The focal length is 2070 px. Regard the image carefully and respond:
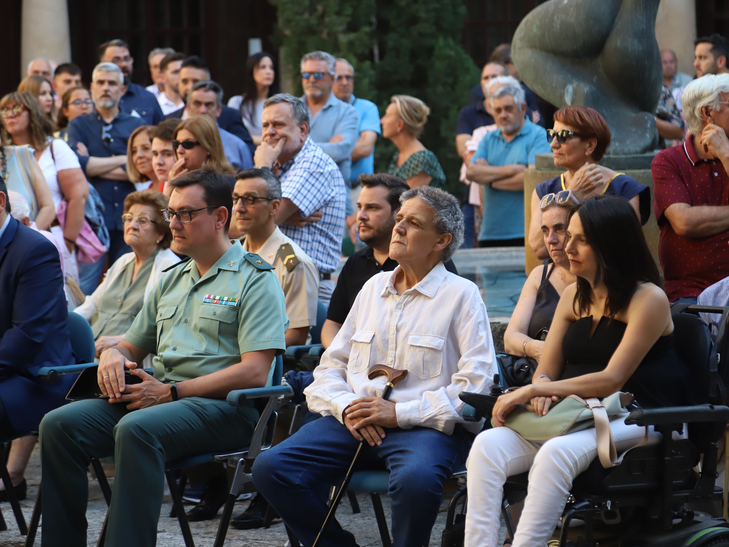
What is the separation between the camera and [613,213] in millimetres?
7106

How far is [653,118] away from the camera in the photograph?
43.2 feet

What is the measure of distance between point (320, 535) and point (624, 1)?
6326mm

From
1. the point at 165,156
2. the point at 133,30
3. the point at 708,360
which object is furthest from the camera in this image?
the point at 133,30

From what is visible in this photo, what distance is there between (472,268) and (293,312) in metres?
5.49

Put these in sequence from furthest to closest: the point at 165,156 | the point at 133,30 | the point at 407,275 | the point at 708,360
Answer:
the point at 133,30, the point at 165,156, the point at 407,275, the point at 708,360

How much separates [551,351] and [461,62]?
17211 millimetres

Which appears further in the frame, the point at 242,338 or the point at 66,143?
the point at 66,143

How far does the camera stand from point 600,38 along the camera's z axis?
13058 mm

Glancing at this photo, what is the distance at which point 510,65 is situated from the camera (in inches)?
802

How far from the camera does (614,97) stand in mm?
13244

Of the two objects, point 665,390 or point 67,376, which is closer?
point 665,390

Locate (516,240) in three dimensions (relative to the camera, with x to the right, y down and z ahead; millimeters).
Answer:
(1169, -252, 15928)

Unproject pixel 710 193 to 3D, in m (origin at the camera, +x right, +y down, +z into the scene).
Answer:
(1.67, -0.39, 9.95)

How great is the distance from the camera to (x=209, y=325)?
28.3 feet

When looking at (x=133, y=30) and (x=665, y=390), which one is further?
(x=133, y=30)

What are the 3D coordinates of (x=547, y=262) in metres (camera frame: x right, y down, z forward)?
(0.80, -0.05, 9.03)

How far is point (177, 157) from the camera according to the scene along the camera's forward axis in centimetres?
1260

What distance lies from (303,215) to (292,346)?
1999 mm

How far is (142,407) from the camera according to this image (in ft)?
27.3

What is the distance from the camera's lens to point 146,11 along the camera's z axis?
27.2 meters

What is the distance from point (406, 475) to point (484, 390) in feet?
2.05

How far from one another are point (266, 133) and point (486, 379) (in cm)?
479
